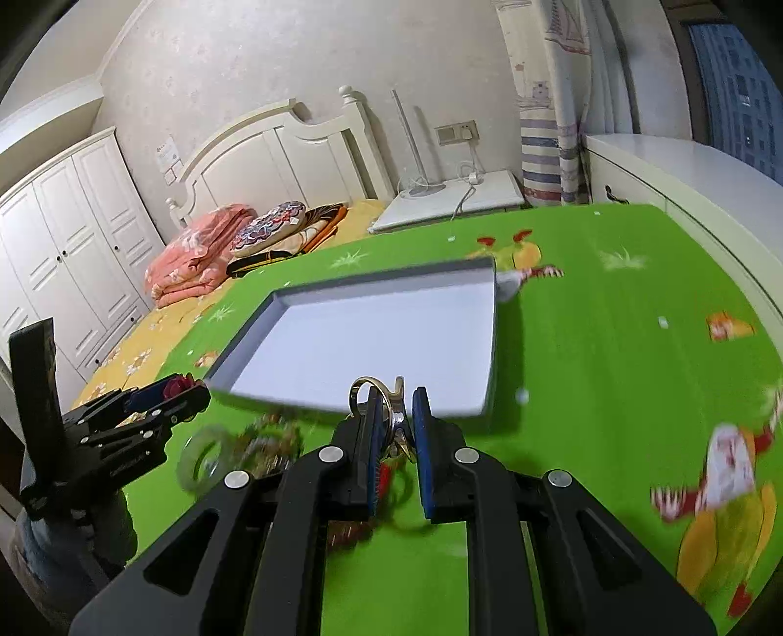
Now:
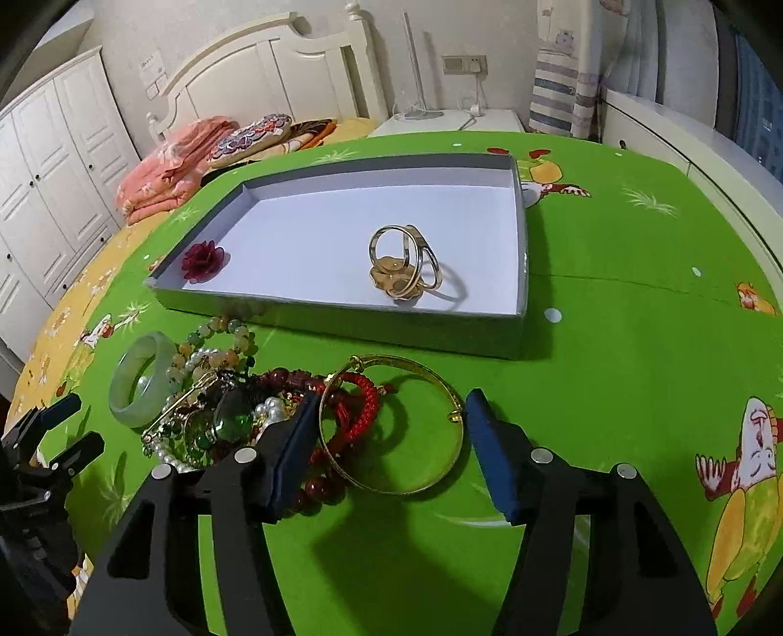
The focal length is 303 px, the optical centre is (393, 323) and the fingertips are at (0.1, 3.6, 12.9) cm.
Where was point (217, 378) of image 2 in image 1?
[276, 462]
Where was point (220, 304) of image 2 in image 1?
[270, 406]
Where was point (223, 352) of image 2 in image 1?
[277, 442]
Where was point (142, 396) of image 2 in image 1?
[209, 476]
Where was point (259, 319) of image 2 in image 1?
[302, 417]
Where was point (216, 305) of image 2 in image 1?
[266, 407]
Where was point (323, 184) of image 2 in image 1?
[342, 293]
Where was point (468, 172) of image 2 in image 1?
[459, 275]
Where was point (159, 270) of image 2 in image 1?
[210, 372]
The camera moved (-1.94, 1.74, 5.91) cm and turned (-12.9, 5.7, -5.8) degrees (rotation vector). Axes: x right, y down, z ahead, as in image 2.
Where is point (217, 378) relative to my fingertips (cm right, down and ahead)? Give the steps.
In image 1: (276, 462)
Lens distortion: noticeable, but triangulation still works here
Corrected for the turn = (276, 462) rotated by (12.9, -5.7, 5.8) degrees = (240, 377)
Parallax in x = 240 - 217 = 23 px
Pixels from centre = 240 - 393 = -153 px
Depth = (focal length * move right - pixels from centre * move ahead) / parallax = (303 * (-1.94) - (-153) * 5.91) / 23 = (-587.82 - (-904.23)) / 23 = 316.41 / 23 = 13.8 cm
Right of the camera ≈ -9.4 cm
Down from the camera ≈ 2.9 cm
From the fingertips = (right, down, depth) - fingertips = (-9.4, 2.9, 13.8) - (0.1, 3.6, 12.9) = (-9.5, -0.7, 0.9) cm
Between the fingers? no
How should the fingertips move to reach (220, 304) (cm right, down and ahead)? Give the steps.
In image 1: (270, 406)
Lens distortion: too large to triangulate
Depth by eye ≈ 17.1 cm
Right of the camera ≈ -11.1 cm
Down from the camera ≈ -1.2 cm
From the fingertips = (right, down, depth) - fingertips = (-11.1, -1.2, 17.1) - (0.1, 3.6, 12.9) = (-11.2, -4.8, 4.2) cm
Between the fingers? no
